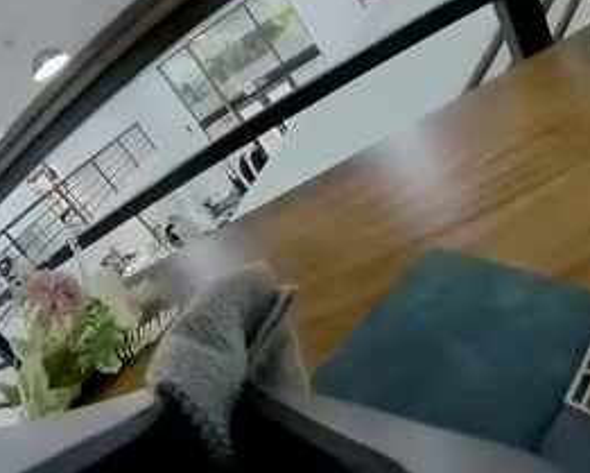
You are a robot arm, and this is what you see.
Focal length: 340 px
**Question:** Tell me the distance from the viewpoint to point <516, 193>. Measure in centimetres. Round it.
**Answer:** 19 cm

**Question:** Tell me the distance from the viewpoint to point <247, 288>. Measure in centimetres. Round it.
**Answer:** 12 cm

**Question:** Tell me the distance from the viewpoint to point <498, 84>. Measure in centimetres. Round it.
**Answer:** 29 cm

